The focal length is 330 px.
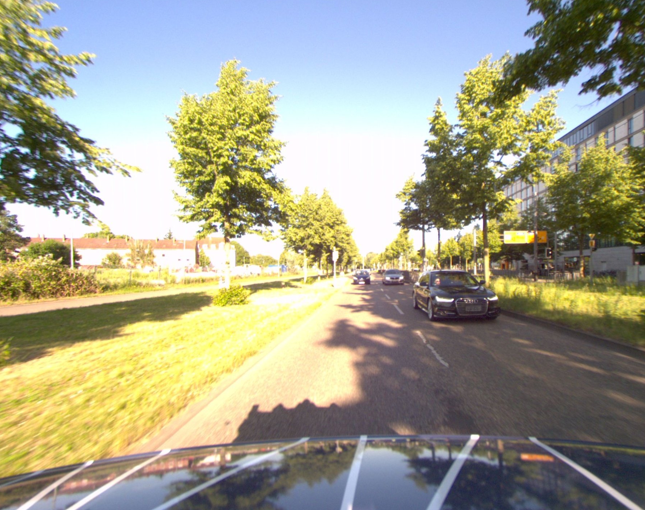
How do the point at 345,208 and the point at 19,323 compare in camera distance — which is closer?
the point at 19,323

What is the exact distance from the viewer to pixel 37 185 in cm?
741

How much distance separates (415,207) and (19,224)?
9136 cm

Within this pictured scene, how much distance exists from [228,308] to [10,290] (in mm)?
10543

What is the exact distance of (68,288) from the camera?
20383mm

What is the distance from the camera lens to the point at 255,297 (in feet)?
70.2

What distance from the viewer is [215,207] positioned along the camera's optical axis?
14.9 metres

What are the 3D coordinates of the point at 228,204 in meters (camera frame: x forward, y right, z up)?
(16.40, -4.24, 2.34)

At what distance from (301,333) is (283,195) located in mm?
9644

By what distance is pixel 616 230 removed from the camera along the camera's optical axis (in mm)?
21043

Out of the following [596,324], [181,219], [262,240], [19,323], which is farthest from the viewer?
[262,240]

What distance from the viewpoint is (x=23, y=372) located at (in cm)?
659

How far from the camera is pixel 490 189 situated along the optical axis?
14.6 meters

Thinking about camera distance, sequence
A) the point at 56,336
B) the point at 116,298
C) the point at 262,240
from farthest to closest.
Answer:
1. the point at 116,298
2. the point at 262,240
3. the point at 56,336

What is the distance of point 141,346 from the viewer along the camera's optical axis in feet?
26.9

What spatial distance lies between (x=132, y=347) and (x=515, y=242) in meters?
62.5

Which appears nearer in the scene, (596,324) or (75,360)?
(596,324)

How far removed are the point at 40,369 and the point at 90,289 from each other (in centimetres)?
1749

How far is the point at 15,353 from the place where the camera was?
25.4 feet

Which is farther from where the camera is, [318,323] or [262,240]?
[262,240]

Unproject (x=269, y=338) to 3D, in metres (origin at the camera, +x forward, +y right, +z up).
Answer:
(7.84, -1.17, -1.96)

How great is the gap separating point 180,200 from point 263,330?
10730mm

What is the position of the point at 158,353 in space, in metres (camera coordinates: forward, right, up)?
(7.36, -3.38, -2.10)
